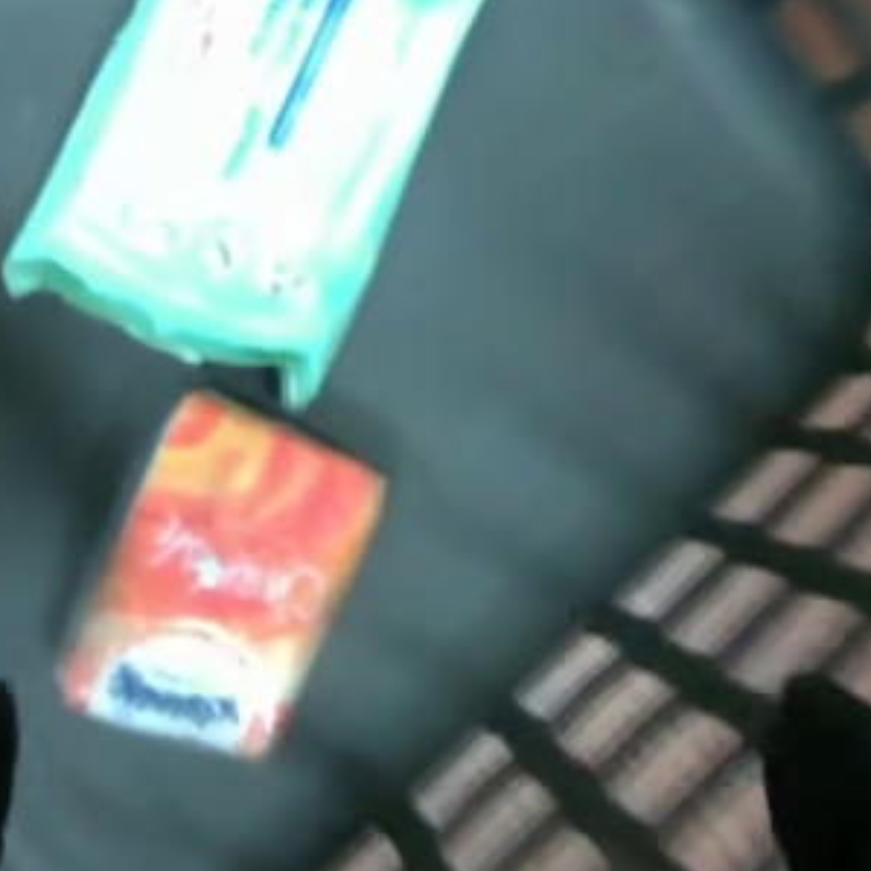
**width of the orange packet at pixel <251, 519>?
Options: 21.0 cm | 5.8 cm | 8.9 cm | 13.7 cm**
5.8 cm

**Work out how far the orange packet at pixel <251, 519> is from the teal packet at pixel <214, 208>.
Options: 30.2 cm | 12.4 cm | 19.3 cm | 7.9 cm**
7.9 cm

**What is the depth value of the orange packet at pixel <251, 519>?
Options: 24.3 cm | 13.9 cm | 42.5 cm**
24.3 cm

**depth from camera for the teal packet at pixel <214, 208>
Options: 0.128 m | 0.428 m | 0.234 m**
0.234 m

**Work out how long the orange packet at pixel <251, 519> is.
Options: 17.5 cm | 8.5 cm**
8.5 cm

